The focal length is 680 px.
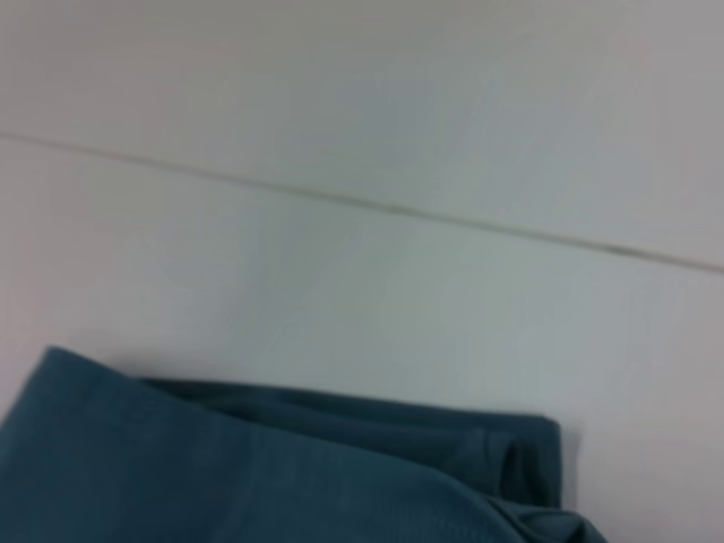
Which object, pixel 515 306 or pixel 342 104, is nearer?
pixel 515 306

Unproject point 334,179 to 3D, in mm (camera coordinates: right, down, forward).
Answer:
(-19, -53, 384)

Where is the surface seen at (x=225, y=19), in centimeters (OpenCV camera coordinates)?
(-10.6, -18.8, 51.0)

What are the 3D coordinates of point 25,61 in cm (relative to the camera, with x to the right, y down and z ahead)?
(-26.1, -16.2, 52.6)

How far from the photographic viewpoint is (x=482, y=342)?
0.991ft

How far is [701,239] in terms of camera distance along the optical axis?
1.032ft

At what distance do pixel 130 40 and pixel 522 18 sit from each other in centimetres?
28.5

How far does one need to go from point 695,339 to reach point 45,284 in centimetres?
32.2

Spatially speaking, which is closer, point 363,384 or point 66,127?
point 363,384

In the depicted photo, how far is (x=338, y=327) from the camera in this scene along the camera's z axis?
1.051 ft

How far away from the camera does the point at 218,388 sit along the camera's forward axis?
310mm

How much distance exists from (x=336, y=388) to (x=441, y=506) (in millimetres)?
71

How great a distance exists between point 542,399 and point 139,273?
0.712ft

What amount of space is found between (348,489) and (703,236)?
7.67 inches

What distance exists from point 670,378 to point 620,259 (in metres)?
0.06

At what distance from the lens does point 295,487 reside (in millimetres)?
271

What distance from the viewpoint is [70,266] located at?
38.0cm

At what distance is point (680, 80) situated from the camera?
38.1cm

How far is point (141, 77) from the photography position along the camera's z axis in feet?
1.58

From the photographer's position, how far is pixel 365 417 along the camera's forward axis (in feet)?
0.95

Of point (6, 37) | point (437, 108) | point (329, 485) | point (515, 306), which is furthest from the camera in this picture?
point (6, 37)

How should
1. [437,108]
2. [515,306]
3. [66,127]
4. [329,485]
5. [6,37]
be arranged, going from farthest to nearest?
1. [6,37]
2. [66,127]
3. [437,108]
4. [515,306]
5. [329,485]

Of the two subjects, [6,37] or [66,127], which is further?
[6,37]
